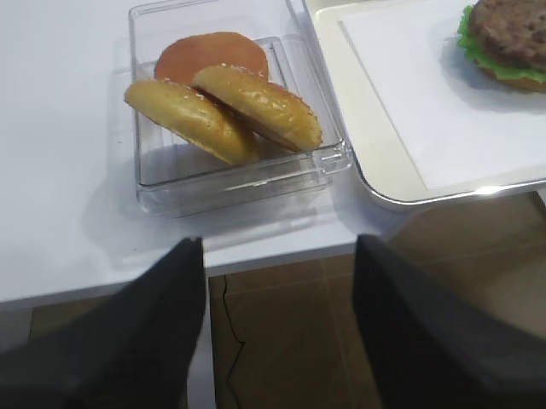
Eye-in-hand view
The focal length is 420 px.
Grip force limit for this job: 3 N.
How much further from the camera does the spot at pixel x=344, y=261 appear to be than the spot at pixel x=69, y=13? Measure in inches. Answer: 26.1
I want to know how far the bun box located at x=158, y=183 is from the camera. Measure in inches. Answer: 10.6
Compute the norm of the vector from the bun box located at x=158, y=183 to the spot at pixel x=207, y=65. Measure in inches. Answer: 4.8
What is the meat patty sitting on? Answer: The patty is on top of the green lettuce.
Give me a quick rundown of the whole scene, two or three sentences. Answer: A white tabletop holds a clear container with three bread bun pieces in it. To its right is a metal tray with a white liner and a partly built burger with lettuce and a patty, cut off by the frame edge. Two dark, blurry gripper fingers show at the bottom, over a brown area below the table edge.
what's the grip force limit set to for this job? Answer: 3 N
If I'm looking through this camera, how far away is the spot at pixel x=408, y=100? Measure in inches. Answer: 14.2
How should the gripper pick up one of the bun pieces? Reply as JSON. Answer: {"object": "bun piece", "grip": "gentle, low force", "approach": "from above, clear of the container walls", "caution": "avoid squashing the bread or dragging the neighboring pieces"}
